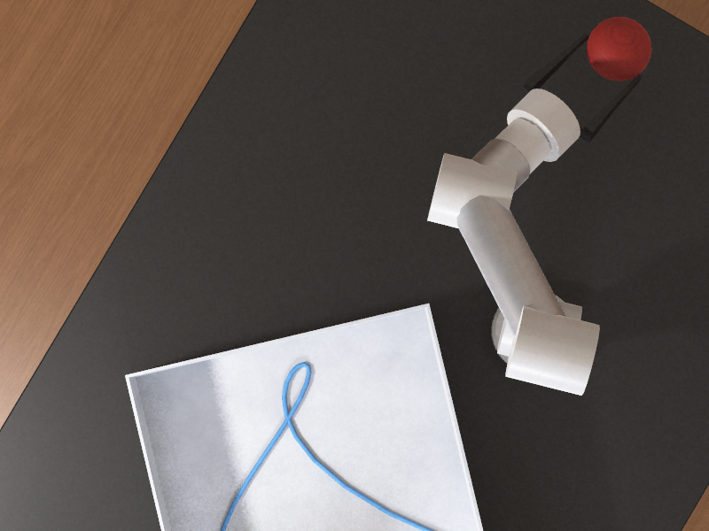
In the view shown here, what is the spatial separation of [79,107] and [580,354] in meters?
1.653

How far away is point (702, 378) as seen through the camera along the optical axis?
12.741 ft

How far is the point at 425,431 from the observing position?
12.723ft

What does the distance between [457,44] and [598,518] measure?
2.144 ft

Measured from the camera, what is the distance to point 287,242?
12.760ft

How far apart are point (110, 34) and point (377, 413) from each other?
117.2cm

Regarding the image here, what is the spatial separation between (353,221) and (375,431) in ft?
0.915

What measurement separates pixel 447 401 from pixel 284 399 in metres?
0.214

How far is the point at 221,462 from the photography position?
12.718 ft

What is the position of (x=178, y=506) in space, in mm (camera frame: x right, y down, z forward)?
(-232, 318, 3875)

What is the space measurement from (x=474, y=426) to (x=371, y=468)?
147mm

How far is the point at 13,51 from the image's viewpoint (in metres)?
4.806

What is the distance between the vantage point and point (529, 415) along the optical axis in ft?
12.735

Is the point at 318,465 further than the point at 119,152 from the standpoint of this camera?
No

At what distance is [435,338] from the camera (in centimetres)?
376.5

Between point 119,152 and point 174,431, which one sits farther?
point 119,152

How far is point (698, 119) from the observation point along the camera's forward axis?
3895mm

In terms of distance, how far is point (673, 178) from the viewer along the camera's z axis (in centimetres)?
389.2

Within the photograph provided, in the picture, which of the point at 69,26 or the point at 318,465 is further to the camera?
the point at 69,26

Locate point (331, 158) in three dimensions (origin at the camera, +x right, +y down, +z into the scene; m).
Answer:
(-0.030, -0.141, 3.893)

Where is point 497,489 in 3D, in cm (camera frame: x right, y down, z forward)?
(18.9, 29.6, 387.8)
